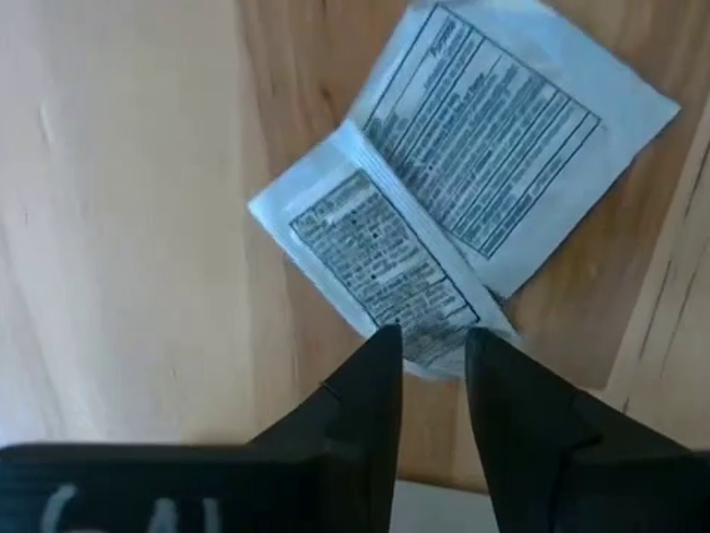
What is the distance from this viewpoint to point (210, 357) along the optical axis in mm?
131

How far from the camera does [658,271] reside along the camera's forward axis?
3.67 inches

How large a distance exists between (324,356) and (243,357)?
0.074ft

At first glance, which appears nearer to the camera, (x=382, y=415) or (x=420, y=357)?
(x=382, y=415)

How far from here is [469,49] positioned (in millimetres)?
85

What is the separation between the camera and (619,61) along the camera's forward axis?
0.080m

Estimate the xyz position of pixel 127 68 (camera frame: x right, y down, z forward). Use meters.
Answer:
(-0.047, -0.041, 0.103)

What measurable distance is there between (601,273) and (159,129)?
9.9 cm

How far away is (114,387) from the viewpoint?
144 mm

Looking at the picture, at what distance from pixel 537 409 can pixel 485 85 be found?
5.8cm

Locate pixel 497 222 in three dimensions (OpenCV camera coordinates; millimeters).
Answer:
(30, -9, 97)

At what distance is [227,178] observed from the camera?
0.355 ft

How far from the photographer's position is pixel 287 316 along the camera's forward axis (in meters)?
0.119

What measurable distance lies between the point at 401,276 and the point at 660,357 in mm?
61

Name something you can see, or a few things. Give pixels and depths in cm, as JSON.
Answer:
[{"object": "flat white packet", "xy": [460, 178], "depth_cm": 9.5}, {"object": "desk", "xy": [85, 222], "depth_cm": 12.2}]

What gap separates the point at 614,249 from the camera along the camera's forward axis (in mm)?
94

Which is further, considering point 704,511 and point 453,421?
point 453,421

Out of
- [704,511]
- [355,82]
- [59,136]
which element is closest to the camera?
[704,511]
